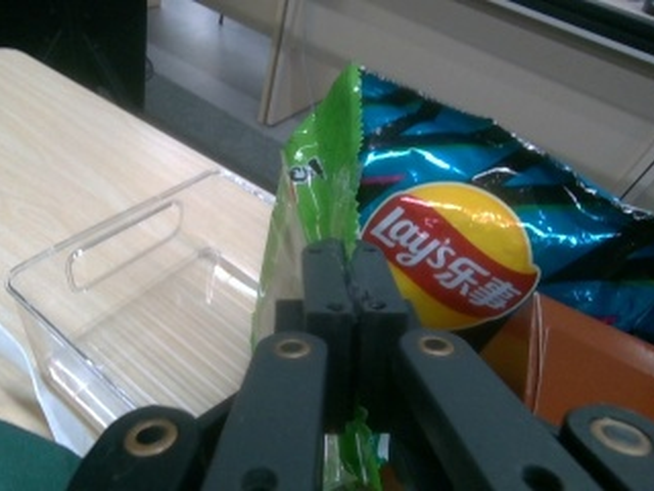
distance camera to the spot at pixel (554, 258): 15 centimeters
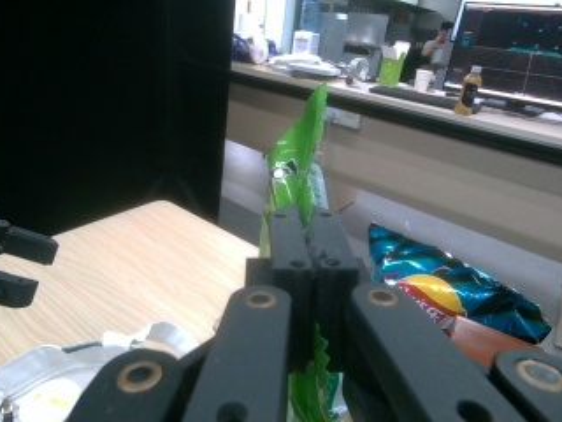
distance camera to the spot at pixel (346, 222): 214 centimeters
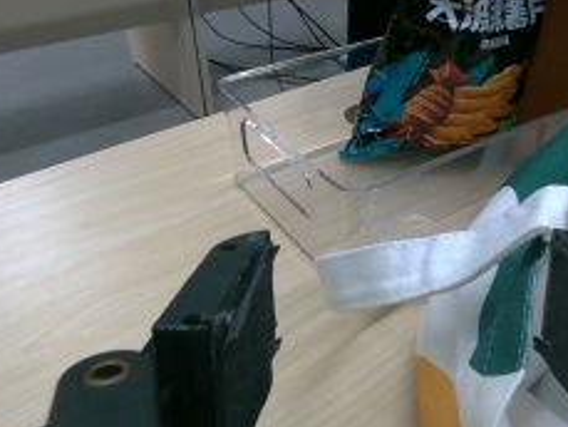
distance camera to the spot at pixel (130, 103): 190 centimeters
